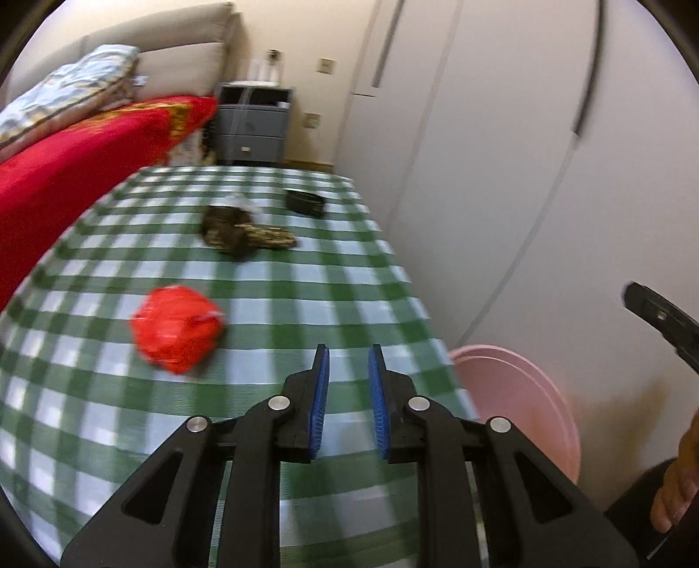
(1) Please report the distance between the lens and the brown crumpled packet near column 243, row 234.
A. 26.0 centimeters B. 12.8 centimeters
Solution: A
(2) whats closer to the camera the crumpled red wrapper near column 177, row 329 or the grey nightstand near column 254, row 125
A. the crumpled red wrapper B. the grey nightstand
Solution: A
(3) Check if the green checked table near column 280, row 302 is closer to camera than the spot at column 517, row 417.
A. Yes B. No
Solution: A
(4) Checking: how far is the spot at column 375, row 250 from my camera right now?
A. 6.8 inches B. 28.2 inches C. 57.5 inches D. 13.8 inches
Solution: D
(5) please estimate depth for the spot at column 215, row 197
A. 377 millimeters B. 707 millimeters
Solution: A
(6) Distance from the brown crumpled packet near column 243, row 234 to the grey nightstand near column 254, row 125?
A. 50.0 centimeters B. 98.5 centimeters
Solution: B
